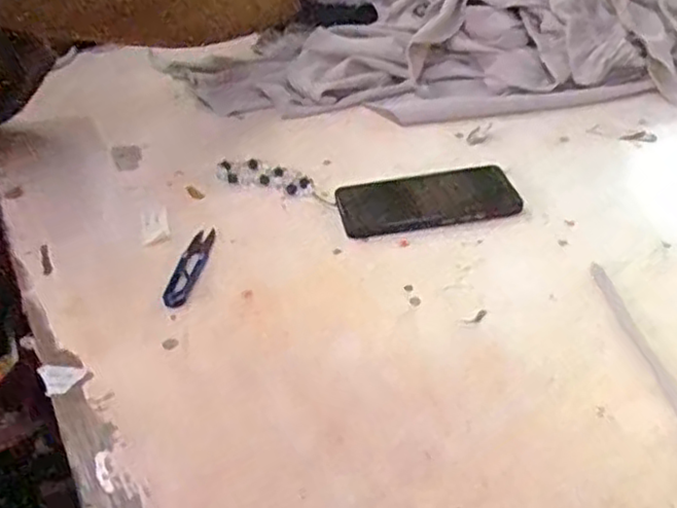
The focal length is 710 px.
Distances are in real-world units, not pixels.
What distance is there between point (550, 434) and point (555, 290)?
0.145m

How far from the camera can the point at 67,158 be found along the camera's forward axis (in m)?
0.811

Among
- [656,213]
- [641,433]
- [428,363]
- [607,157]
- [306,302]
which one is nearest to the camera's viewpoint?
[641,433]

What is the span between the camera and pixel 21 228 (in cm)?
68.5

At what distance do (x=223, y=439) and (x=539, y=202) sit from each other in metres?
0.367

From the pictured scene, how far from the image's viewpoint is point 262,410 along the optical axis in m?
0.487

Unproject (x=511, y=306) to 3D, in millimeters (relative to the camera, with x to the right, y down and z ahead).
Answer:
(134, 41, 547)

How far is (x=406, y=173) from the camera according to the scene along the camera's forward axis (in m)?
0.696

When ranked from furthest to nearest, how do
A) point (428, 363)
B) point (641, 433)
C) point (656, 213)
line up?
point (656, 213), point (428, 363), point (641, 433)

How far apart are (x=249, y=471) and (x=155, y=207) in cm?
32.7

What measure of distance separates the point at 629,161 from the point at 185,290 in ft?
1.485

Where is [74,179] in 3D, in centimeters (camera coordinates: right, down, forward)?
(-28.8, -8.1, 77.5)

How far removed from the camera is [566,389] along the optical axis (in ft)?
1.571

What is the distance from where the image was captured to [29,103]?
84.7cm

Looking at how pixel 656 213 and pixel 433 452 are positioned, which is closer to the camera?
pixel 433 452

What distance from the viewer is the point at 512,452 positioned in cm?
44.0

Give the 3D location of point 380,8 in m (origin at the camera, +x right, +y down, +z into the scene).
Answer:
(0.058, -0.344, 0.996)

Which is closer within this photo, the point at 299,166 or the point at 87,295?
the point at 87,295

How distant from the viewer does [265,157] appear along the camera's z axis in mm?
752

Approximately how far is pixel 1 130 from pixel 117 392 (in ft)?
1.603

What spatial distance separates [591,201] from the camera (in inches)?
25.93

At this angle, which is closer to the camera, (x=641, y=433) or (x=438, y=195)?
(x=641, y=433)

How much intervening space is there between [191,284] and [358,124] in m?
0.307
